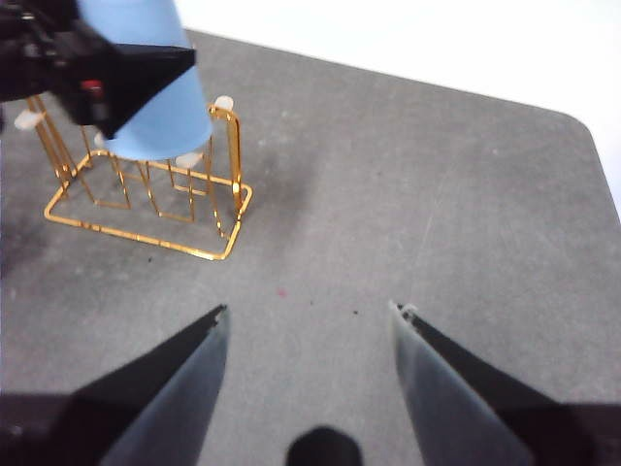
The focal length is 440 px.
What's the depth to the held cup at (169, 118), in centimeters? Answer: I'd say 33 cm.
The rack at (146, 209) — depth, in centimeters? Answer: I'd say 55 cm.
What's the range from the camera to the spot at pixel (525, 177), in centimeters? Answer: It's about 70 cm away.
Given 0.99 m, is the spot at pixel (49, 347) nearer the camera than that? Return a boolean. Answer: true
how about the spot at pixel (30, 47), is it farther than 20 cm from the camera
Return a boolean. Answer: true
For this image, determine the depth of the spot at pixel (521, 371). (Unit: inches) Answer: It's roughly 19 in from the lens.
